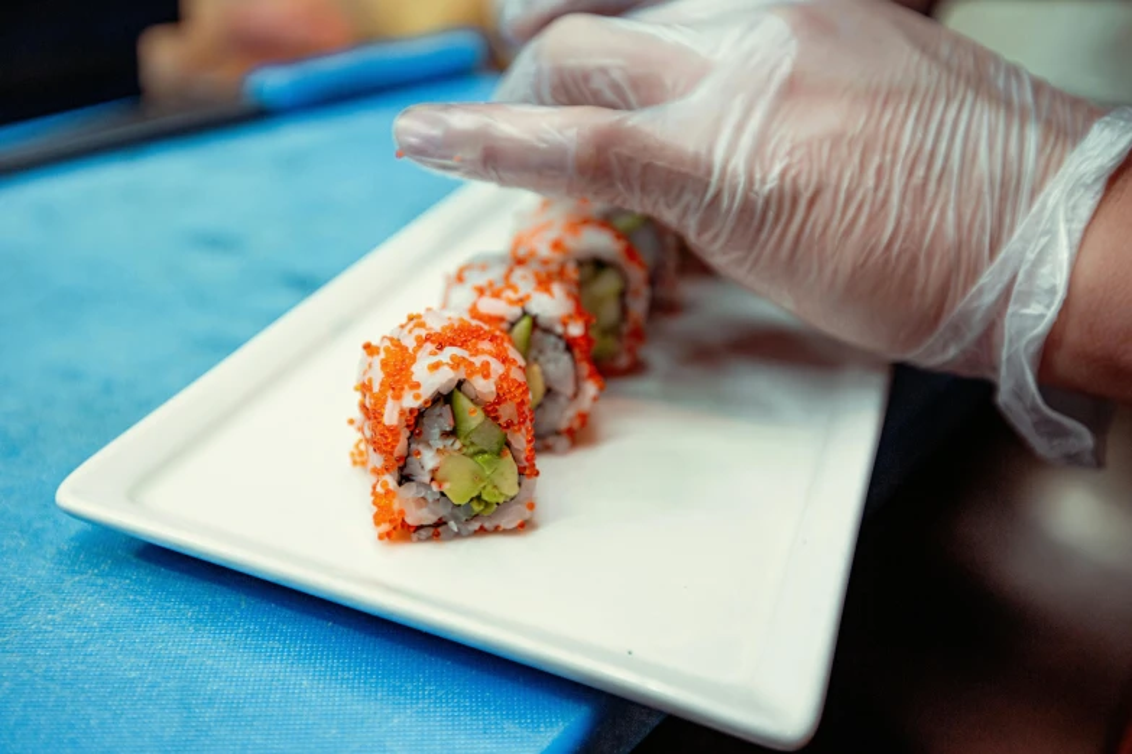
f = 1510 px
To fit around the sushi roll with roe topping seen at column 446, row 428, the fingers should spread 4.1cm.
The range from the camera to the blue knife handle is 66.5cm.
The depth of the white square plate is 36.2cm.
